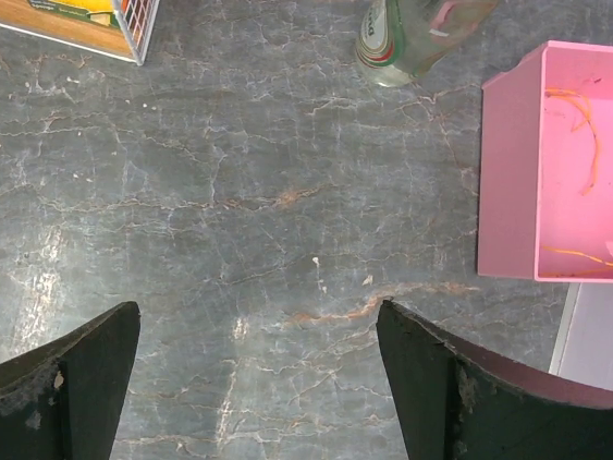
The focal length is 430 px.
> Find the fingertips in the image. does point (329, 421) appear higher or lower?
lower
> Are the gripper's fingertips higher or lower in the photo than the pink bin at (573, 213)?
lower
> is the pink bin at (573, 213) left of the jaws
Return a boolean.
false
